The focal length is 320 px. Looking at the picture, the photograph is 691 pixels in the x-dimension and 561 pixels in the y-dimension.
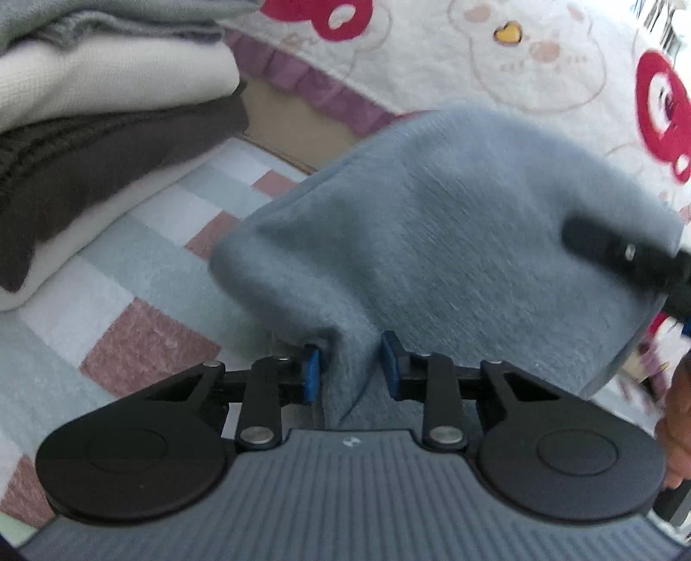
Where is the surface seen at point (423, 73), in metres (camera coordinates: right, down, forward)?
(0.094, -0.255, 0.348)

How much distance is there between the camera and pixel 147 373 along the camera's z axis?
5.84 inches

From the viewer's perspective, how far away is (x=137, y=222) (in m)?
0.217

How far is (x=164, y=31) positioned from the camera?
0.455ft

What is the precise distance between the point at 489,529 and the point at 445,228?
0.128 m

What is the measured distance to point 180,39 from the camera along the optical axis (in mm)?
158

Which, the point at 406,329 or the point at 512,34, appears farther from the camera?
the point at 512,34

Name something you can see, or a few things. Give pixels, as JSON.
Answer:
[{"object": "folded grey-blue sweatshirt", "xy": [454, 241]}]

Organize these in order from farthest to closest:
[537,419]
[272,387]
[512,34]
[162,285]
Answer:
1. [512,34]
2. [162,285]
3. [272,387]
4. [537,419]

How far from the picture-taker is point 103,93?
0.376 feet

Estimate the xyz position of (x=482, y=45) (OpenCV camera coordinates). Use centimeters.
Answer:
(17.1, -29.5, 31.3)

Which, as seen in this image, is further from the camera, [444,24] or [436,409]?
[444,24]

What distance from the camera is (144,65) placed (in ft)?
0.437

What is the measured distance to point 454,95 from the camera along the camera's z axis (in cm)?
35.7

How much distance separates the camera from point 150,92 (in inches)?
6.06

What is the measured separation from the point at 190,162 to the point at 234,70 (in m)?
0.096

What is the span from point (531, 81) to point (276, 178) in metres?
0.369

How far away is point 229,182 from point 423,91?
0.872ft
